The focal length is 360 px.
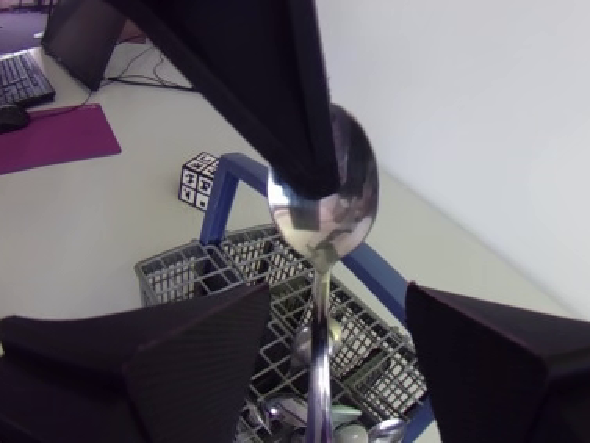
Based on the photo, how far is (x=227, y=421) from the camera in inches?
3.38

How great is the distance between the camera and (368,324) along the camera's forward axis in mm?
277

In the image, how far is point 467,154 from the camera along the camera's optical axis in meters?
0.67

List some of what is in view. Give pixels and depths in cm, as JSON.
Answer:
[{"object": "spoon", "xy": [323, 210], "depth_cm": 10.3}, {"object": "basket", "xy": [208, 274], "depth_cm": 27.2}]

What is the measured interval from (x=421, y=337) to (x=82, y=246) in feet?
1.43

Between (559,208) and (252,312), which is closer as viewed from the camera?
(252,312)

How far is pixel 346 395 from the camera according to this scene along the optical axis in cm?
21.4

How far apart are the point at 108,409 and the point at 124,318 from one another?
0.03 meters

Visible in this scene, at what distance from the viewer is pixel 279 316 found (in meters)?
0.26

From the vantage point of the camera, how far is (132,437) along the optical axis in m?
0.05

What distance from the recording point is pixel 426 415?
0.16 meters

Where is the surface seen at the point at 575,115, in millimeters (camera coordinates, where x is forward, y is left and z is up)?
(482, -508, 192)

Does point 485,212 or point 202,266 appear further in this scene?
point 485,212

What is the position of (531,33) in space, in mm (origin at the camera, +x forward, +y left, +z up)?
(500, -443, 360)

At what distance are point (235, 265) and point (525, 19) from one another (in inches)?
26.66

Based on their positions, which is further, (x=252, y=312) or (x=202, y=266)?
(x=202, y=266)

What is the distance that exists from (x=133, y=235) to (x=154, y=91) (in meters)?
0.58

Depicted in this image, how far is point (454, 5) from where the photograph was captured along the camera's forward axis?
0.60 metres
